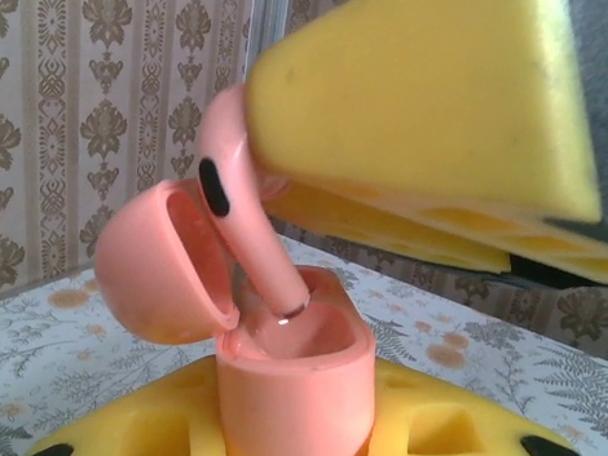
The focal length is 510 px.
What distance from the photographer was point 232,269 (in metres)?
0.080

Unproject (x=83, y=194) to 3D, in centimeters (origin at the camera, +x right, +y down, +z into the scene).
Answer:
(-27.2, -4.1, 60.9)

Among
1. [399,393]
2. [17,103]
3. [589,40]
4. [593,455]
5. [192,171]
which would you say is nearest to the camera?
[589,40]

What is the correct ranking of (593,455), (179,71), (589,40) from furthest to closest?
(179,71)
(593,455)
(589,40)

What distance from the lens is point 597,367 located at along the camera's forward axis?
0.581 metres

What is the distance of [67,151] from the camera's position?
0.571m

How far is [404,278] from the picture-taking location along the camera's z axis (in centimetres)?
77.4

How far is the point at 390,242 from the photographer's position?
9.4 centimetres

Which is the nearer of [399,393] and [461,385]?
[399,393]

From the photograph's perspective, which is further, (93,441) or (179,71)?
(179,71)

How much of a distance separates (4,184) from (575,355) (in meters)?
0.663

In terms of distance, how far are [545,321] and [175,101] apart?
58.4cm

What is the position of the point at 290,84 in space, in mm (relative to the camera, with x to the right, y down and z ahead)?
(-2, -17, 59)

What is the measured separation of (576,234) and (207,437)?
5.0cm

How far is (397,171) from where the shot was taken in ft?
0.180

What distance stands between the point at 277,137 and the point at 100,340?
0.481 metres

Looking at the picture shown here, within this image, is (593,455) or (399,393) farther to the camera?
(593,455)

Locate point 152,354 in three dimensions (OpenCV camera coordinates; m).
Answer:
(-0.143, 0.119, 0.476)

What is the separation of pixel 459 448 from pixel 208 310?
0.128 feet

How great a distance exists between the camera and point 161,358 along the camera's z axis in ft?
1.557

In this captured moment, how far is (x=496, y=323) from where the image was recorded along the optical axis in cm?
63.9

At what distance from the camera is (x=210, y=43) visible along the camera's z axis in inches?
28.04
